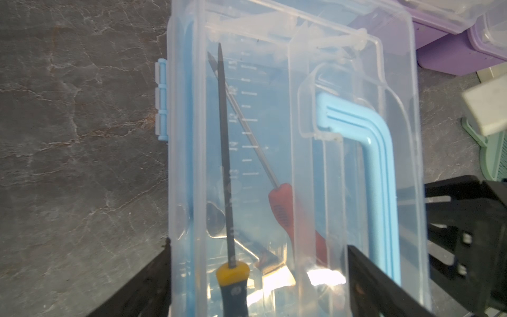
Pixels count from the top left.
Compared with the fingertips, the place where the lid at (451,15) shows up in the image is higher.
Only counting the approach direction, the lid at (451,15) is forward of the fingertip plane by 19.5 cm.
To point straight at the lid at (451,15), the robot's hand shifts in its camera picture up.
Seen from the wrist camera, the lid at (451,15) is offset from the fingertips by 23.4 cm to the right.
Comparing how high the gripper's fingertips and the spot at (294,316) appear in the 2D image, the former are higher.
